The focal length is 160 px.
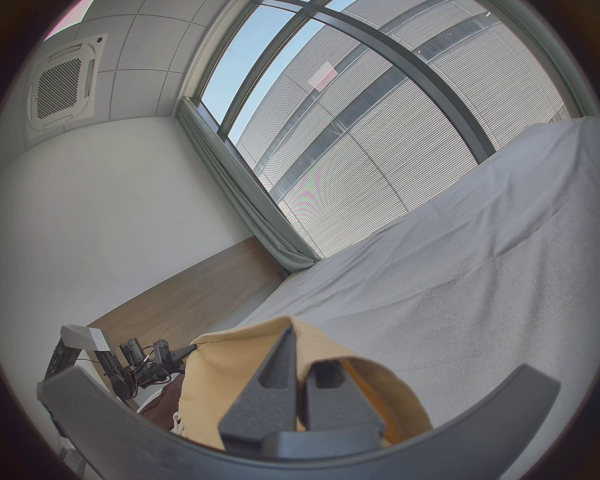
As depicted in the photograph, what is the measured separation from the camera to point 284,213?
133.9cm

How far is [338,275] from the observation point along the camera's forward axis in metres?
0.64

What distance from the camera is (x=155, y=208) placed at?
37.76 inches

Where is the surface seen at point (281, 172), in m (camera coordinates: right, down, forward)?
(-0.143, -0.556, 1.277)

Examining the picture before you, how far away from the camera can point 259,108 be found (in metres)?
1.20

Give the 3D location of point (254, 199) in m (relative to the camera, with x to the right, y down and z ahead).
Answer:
(-0.351, -0.325, 1.251)

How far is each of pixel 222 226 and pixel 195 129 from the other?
3.841 ft

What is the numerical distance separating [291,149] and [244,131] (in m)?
0.63

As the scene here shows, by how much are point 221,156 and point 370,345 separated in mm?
1598

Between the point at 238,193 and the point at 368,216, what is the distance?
1.03 metres

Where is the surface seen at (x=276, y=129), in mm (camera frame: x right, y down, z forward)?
(-183, -920, 1178)

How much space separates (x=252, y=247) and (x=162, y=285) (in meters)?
0.73

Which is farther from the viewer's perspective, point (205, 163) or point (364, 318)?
point (205, 163)

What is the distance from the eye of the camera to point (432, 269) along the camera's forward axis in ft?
0.90

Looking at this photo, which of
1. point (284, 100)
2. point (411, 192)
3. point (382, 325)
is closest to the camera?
point (382, 325)

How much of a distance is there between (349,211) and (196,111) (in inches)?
76.87

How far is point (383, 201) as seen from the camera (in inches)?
37.03

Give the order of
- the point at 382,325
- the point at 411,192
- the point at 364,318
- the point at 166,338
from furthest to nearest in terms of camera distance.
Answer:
the point at 411,192, the point at 166,338, the point at 364,318, the point at 382,325

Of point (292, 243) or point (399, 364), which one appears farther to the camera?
point (292, 243)

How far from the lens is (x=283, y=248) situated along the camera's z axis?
125.3 cm

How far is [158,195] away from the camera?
1014 mm

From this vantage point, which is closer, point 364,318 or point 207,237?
point 364,318

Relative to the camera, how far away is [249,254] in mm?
1287
